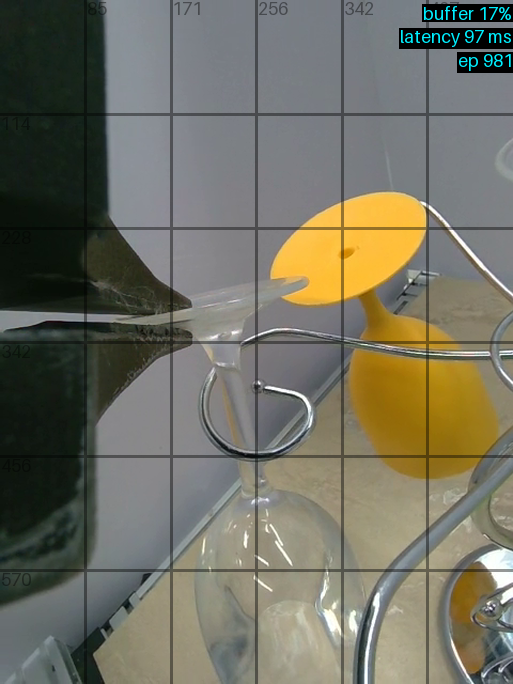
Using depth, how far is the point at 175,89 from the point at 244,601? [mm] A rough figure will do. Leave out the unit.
425
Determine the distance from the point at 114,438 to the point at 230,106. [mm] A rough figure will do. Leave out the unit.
374
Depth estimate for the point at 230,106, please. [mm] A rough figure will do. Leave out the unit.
436
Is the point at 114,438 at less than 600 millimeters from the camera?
Yes
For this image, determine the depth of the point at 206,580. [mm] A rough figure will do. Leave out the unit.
154
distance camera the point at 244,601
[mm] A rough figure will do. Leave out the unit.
144
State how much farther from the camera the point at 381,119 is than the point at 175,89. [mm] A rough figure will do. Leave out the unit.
196
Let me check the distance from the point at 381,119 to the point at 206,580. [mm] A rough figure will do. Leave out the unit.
634
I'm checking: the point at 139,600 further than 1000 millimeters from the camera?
No
